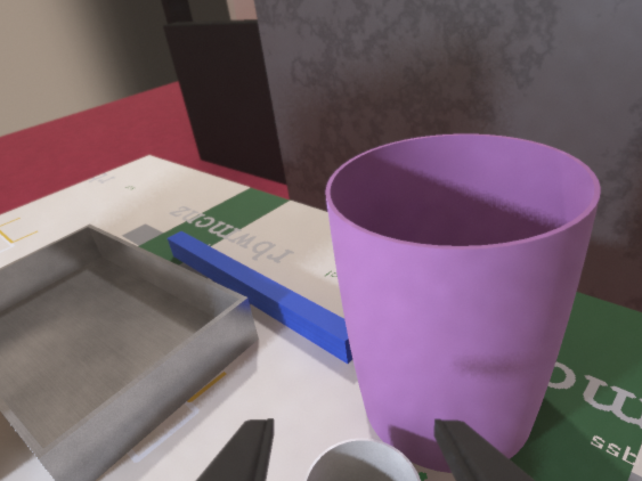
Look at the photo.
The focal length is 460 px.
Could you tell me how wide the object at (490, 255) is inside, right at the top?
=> 0.10 m
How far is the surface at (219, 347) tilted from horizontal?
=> 90°
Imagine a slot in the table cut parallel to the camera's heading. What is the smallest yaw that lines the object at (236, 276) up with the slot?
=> 42°
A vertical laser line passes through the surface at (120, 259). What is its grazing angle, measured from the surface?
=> 1°
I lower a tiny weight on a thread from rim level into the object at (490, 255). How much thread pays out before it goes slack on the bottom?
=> 0.12 m
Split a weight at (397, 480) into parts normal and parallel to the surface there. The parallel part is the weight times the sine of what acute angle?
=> 89°
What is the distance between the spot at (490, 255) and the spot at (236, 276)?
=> 0.23 m
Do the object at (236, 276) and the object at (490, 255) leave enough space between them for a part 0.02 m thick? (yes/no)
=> No
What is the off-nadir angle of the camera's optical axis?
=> 59°
